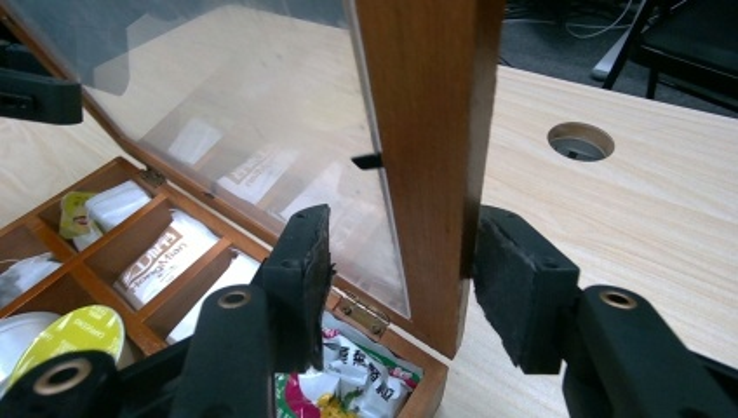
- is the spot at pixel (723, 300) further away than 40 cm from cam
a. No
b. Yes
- a
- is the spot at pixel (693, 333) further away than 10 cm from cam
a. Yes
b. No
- a
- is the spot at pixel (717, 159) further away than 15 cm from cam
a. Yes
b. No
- a
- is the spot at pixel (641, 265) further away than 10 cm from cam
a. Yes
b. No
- a
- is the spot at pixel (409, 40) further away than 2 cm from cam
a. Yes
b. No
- a
